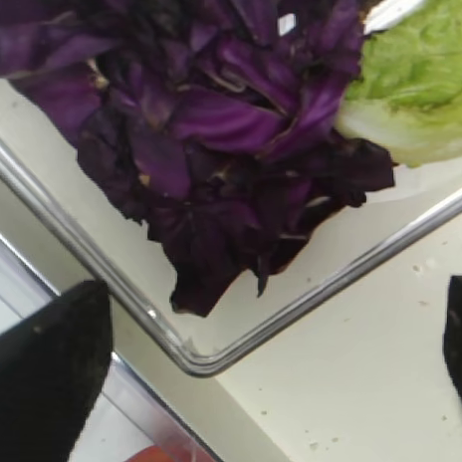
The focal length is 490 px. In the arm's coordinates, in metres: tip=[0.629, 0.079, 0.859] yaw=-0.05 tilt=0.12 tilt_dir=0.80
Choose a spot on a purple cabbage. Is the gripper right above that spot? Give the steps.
Purple cabbage: at (196, 113)
Spot straight below the gripper: (268, 253)
Error right in the picture ≈ -0.021 m
Error up in the picture ≈ 0.044 m
Picture right, in the arm's axes = (cos(yaw), sin(yaw)) = (cos(-0.05), sin(-0.05)) = (0.999, -0.050)
Picture up, in the arm's axes = (-sin(yaw), cos(yaw)) = (0.050, 0.999)
Move = error right · picture right + error up · picture up = -0.021 · (0.999, -0.050) + 0.044 · (0.050, 0.999) = (-0.019, 0.045) m
New position = tip + move = (0.629, 0.079) + (-0.019, 0.045) = (0.610, 0.124) m
Length of the move = √((-0.019)² + 0.045²) = 0.049 m
Lined up (within 0.02 m)? 0.049 ≥ 0.02, so no
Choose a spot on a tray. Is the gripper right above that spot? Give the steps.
Tray: at (3, 127)
Spot straight below the gripper: (268, 253)
Error right in the picture ≈ -0.087 m
Error up in the picture ≈ 0.038 m
Picture right, in the arm's axes = (cos(yaw), sin(yaw)) = (cos(-0.05), sin(-0.05)) = (0.999, -0.050)
Picture up, in the arm's axes = (-sin(yaw), cos(yaw)) = (0.050, 0.999)
Move = error right · picture right + error up · picture up = -0.087 · (0.999, -0.050) + 0.038 · (0.050, 0.999) = (-0.085, 0.042) m
New position = tip + move = (0.629, 0.079) + (-0.085, 0.042) = (0.544, 0.121) m
Length of the move = √((-0.085)² + 0.042²) = 0.095 m
Lined up (within 0.02 m)? 0.095 ≥ 0.02, so no
